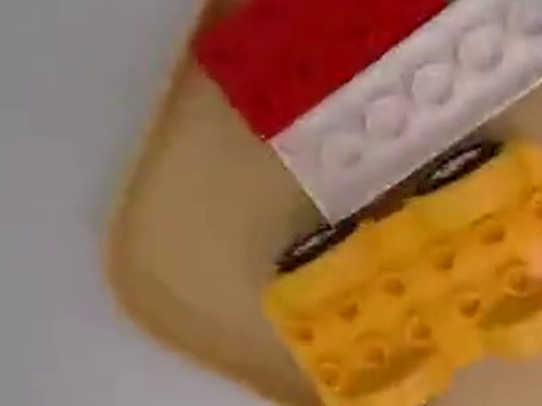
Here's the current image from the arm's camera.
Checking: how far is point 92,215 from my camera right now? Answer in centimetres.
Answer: 25.5 cm
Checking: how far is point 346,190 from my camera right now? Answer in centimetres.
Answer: 22.0 cm
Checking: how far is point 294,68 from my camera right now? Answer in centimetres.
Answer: 21.3 cm
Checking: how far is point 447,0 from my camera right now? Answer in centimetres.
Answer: 21.2 cm
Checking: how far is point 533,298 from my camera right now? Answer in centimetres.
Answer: 20.5 cm
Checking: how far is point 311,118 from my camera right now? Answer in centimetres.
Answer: 21.7 cm
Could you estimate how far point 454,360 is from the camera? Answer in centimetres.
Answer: 21.6 cm
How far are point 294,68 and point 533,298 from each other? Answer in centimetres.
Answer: 9.7 cm
